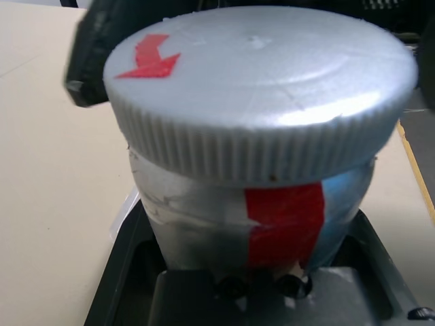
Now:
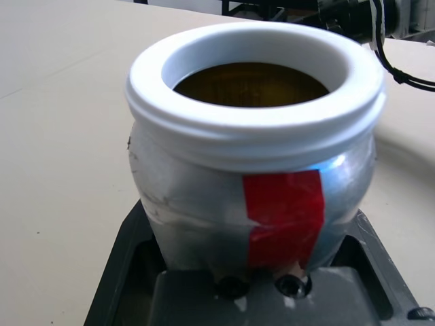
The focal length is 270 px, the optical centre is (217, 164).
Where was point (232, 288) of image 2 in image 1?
on the gripper
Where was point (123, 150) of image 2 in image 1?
[52, 171]
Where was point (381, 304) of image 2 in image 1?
on the gripper
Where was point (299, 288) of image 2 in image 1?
on the gripper
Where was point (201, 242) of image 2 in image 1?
on the gripper
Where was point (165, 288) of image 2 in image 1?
on the gripper
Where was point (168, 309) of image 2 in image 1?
on the gripper
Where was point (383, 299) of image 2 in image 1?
on the gripper
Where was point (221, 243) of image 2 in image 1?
on the gripper
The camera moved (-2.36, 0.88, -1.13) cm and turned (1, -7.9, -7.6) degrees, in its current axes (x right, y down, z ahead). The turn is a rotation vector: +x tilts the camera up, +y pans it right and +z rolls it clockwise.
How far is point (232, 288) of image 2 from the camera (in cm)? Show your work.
Match in image 1: it moves with the camera, so can't triangulate
Depth ≈ 6.1 cm
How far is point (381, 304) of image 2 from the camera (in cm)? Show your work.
Match in image 1: it moves with the camera, so can't triangulate
Depth ≈ 6.5 cm
